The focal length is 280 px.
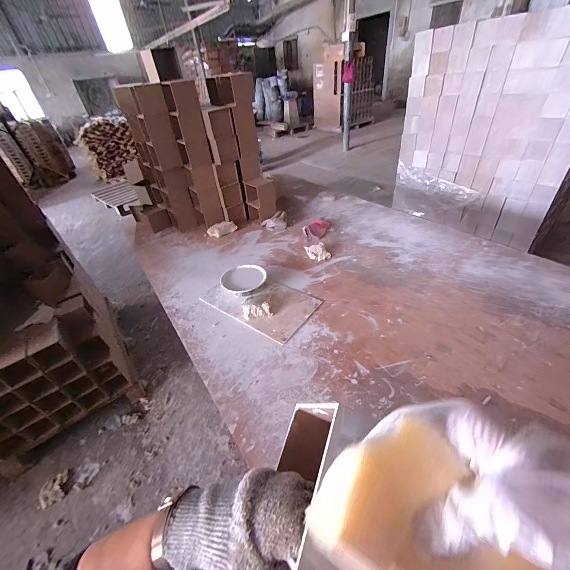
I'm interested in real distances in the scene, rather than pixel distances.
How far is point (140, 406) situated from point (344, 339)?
130.6cm

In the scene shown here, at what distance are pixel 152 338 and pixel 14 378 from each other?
0.83 m

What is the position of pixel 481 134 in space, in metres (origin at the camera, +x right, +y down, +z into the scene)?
(1.233, -0.943, 1.744)

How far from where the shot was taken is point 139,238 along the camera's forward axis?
5.052 feet

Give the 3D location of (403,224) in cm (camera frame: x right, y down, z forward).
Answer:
(57.6, -29.2, 134.8)

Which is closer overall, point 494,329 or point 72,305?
point 494,329

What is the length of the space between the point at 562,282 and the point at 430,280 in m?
0.39

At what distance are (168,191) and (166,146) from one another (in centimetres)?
22.1

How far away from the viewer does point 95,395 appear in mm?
1407

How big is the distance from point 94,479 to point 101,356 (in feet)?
1.82

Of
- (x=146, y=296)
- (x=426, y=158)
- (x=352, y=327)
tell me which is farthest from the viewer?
(x=146, y=296)

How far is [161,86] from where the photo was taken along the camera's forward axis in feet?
3.70

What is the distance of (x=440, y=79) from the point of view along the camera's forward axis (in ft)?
5.71

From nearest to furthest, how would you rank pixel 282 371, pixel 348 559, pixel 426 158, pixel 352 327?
pixel 348 559, pixel 282 371, pixel 352 327, pixel 426 158

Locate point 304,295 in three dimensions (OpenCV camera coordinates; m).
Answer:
(0.072, 0.037, 1.024)

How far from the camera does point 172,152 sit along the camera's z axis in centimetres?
132.1

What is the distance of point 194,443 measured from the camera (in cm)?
136.2

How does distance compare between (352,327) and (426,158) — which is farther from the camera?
(426,158)

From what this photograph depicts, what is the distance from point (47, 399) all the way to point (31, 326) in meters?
0.35

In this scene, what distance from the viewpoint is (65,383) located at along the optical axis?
129.7 cm

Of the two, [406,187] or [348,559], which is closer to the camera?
[348,559]

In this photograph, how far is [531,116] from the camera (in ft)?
5.09

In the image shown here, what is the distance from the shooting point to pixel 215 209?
1478 millimetres
